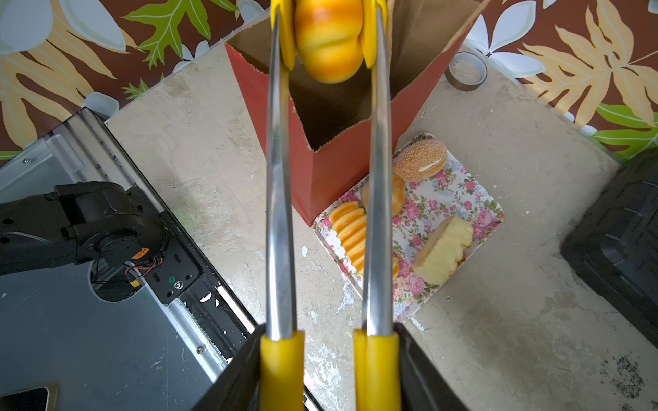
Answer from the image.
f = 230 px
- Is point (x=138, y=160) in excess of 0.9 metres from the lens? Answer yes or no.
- No.
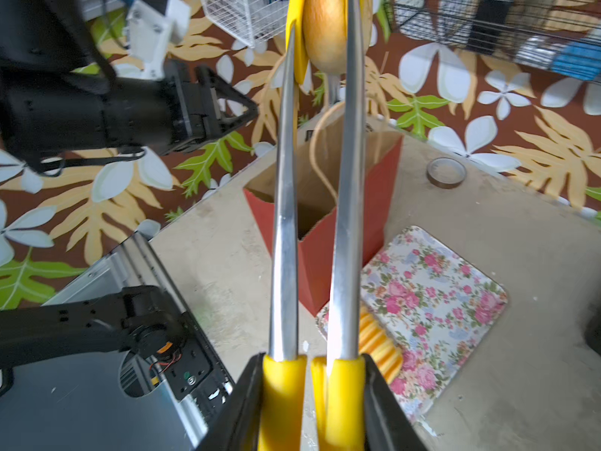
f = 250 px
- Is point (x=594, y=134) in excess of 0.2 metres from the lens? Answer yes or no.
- Yes.
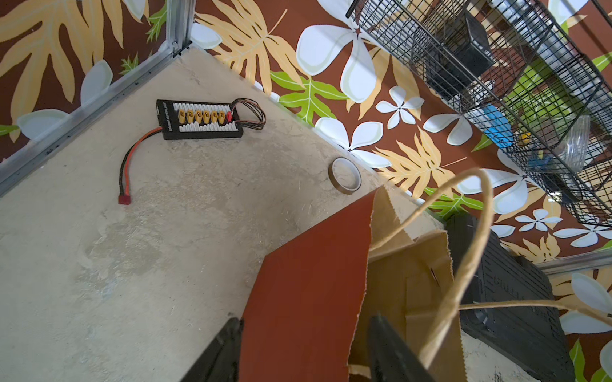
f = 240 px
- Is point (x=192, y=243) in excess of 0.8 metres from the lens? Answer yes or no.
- No.
